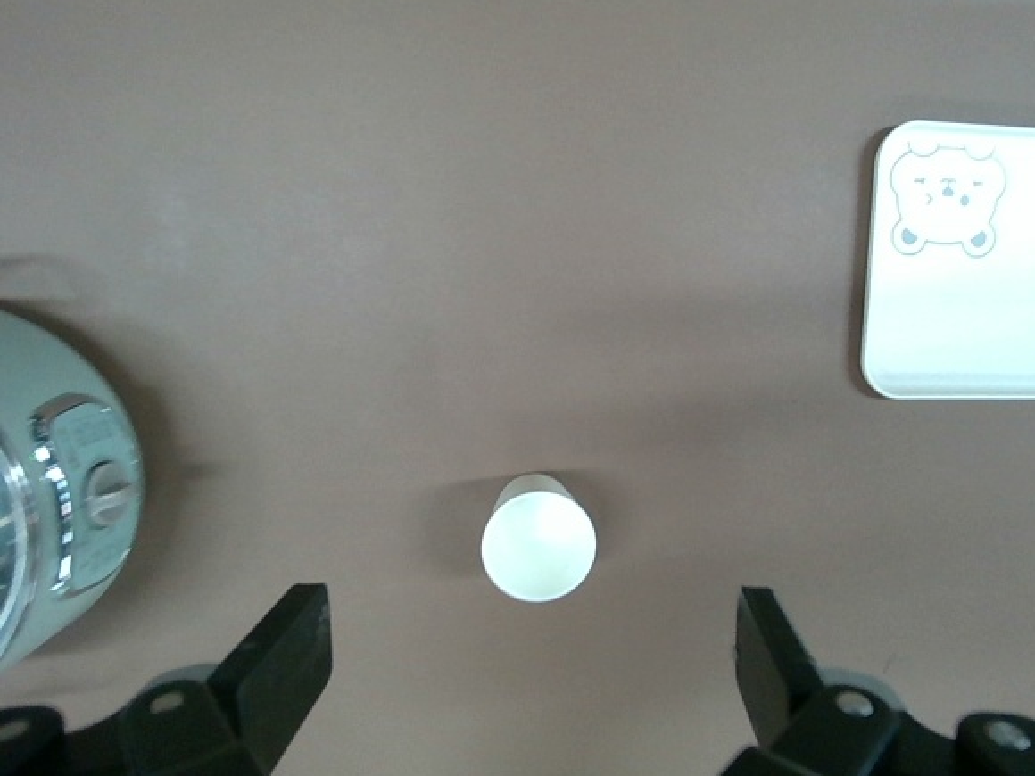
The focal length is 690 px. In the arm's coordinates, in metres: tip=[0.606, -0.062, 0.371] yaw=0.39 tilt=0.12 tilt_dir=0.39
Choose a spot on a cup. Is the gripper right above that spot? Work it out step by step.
Cup: pixel (539, 541)
Going straight down, the gripper lands at: (505, 402)
Offset right in the picture ≈ 0.019 m
Offset up in the picture ≈ -0.082 m
Picture right, in the arm's axes = (cos(yaw), sin(yaw)) = (cos(0.39), sin(0.39)) = (0.925, 0.380)
Picture up, in the arm's axes = (-sin(yaw), cos(yaw)) = (-0.380, 0.925)
Move = offset right × picture right + offset up × picture up = 0.019 × (0.925, 0.380) + (-0.082) × (-0.380, 0.925) = (0.049, -0.069) m
New position = tip + move = (0.606, -0.062) + (0.049, -0.069) = (0.655, -0.131) m
Distance to move = √(0.049² + (-0.069)²) = 0.085 m
Lined up (within 0.02 m)? 0.085 ≥ 0.02, so no
